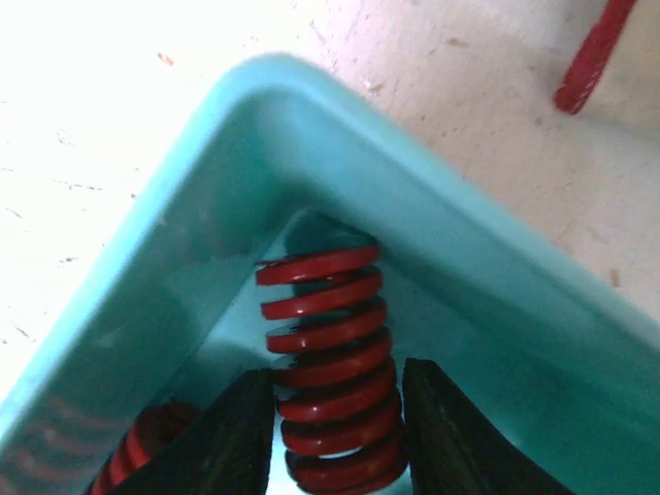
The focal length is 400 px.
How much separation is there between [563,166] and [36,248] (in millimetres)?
148

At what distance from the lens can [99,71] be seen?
0.11 metres

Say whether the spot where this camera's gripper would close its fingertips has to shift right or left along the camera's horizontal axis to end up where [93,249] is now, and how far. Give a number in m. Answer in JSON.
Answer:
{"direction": "left", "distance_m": 0.064}

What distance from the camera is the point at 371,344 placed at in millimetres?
86

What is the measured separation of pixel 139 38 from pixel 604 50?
0.12 meters

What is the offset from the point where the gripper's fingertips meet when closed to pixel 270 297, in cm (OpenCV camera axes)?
(-1.6, -1.9, 1.3)

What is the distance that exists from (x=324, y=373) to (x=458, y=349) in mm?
48

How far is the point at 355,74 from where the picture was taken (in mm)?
110

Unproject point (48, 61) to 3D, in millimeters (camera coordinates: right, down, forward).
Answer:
(-75, -50, 106)

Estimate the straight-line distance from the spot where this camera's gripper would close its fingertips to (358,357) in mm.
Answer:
17

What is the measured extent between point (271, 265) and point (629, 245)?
0.10 meters

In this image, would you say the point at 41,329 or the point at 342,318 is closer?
the point at 342,318

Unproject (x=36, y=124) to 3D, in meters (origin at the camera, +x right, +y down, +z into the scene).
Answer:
(-0.078, -0.033, 0.107)

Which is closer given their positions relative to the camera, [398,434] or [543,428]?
[398,434]

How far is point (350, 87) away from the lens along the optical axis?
4.32 inches

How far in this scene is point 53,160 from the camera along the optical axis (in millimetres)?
107

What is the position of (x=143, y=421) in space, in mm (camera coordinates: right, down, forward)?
(-47, 45, 102)

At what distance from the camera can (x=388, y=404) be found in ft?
0.28

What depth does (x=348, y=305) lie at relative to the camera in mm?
87

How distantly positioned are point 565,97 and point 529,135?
1.3cm

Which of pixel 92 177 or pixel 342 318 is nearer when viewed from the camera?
pixel 342 318

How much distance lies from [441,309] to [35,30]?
13.3cm

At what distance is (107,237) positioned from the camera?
108 mm

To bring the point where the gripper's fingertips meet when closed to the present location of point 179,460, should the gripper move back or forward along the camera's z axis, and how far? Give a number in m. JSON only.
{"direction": "back", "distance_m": 0.041}

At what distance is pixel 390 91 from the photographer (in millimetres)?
110
